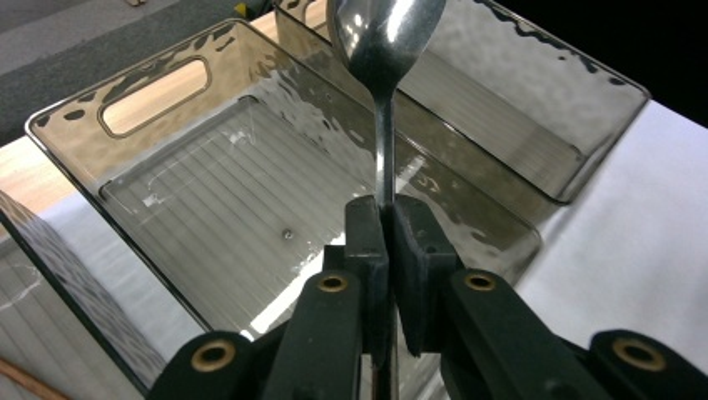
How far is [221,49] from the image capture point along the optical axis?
28.0cm

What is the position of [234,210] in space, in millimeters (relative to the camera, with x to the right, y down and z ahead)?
(-90, 8, 272)

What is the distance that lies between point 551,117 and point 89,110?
371 millimetres

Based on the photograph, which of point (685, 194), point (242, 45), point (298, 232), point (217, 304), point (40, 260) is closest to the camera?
point (40, 260)

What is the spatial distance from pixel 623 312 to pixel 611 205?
0.09 m

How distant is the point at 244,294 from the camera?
0.794ft

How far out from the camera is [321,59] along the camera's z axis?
0.28m

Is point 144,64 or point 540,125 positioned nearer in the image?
point 144,64

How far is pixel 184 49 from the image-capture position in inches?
10.10

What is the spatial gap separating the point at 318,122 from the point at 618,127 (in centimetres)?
22.8

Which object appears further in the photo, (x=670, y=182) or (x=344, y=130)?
(x=670, y=182)

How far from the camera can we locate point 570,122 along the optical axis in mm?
328

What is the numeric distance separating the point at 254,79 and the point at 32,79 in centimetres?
138.8

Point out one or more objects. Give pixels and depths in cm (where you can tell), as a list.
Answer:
- ribbed smoky plastic bin (207, 177): 28.4 cm
- shiny metal spoon (384, 50)

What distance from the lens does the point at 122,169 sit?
0.28 metres

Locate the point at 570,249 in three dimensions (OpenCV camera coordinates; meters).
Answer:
(0.172, 0.039, 0.286)

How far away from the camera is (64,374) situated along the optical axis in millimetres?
209

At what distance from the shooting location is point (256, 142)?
306 millimetres
